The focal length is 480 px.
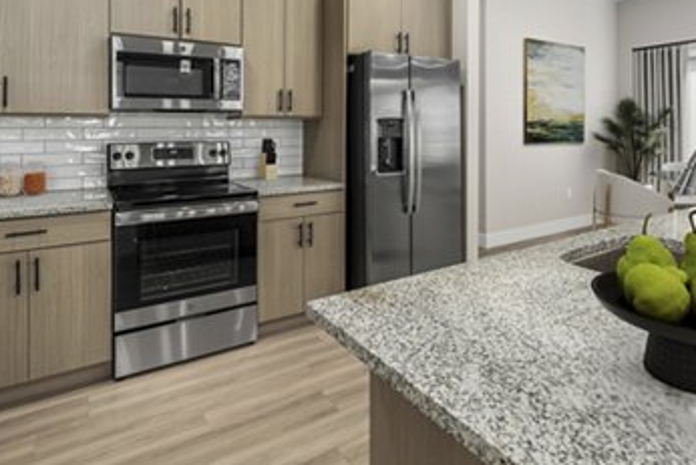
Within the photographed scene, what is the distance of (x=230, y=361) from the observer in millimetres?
2741

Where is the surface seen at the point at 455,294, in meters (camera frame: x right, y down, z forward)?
(0.25, 0.14, 1.15)

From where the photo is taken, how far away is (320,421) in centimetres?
223

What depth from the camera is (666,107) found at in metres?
5.71

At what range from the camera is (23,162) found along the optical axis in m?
2.65

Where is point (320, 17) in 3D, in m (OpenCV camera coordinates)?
(-0.19, -1.54, 3.21)

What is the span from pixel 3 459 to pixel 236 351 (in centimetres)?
115

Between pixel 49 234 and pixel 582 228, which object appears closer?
pixel 49 234

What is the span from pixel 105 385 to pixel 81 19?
190 cm

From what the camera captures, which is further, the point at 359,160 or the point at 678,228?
the point at 359,160

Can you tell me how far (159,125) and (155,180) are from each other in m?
0.36

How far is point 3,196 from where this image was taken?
249 cm

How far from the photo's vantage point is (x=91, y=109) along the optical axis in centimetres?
252

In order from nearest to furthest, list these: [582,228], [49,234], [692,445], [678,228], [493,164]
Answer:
[692,445], [678,228], [49,234], [493,164], [582,228]

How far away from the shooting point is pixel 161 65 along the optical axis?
2.65 meters

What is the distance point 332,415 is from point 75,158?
2.06m

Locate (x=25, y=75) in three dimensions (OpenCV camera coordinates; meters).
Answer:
(-1.65, -0.81, 2.32)

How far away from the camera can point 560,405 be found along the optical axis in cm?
71

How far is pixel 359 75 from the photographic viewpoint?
119 inches

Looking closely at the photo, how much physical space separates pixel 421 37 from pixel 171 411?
2833 millimetres

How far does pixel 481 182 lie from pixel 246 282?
3117 millimetres

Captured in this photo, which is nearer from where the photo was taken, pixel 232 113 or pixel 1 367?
pixel 1 367

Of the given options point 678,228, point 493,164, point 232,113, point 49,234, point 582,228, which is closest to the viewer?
point 678,228
